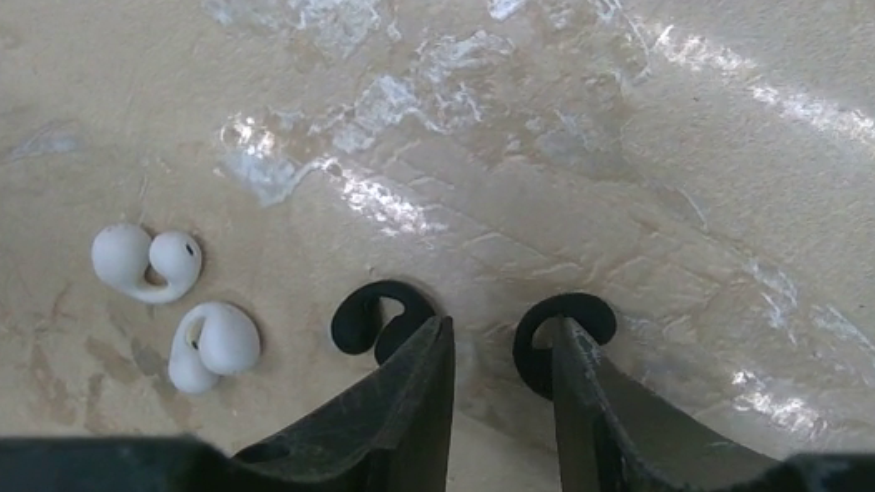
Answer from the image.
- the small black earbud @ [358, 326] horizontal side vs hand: Left.
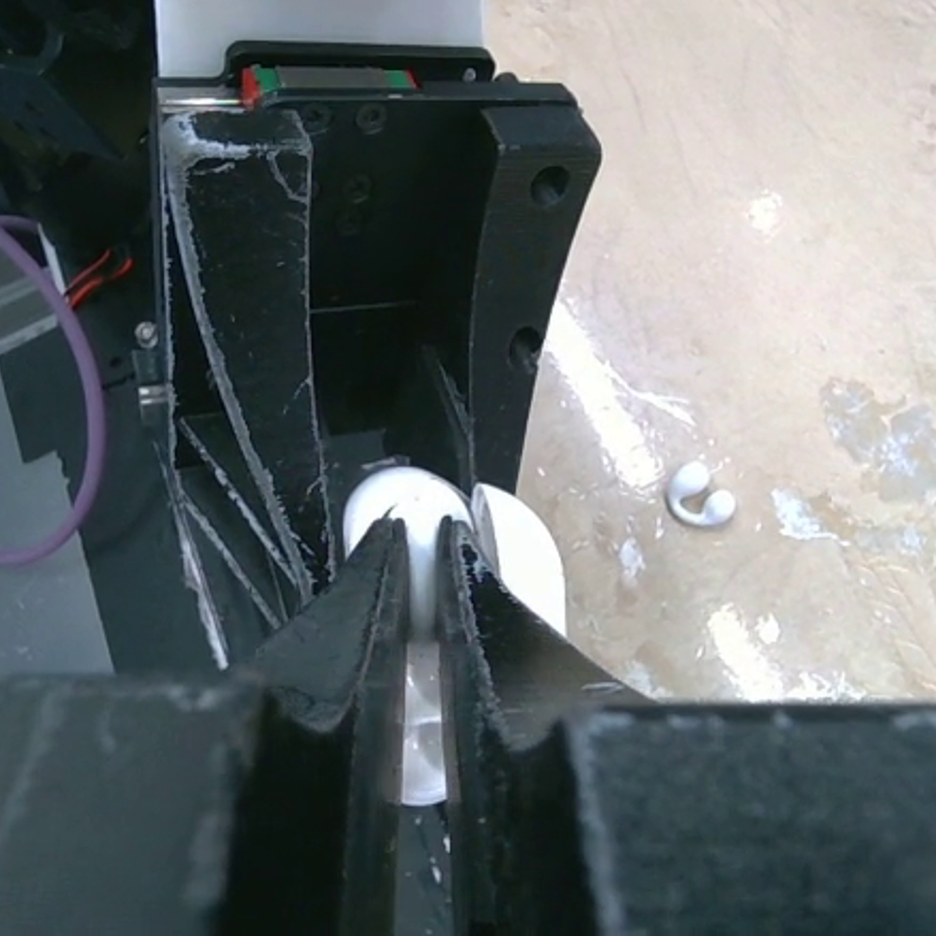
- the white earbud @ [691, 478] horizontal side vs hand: Right.
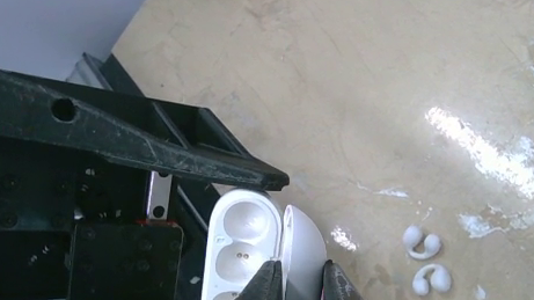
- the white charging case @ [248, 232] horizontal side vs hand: Left.
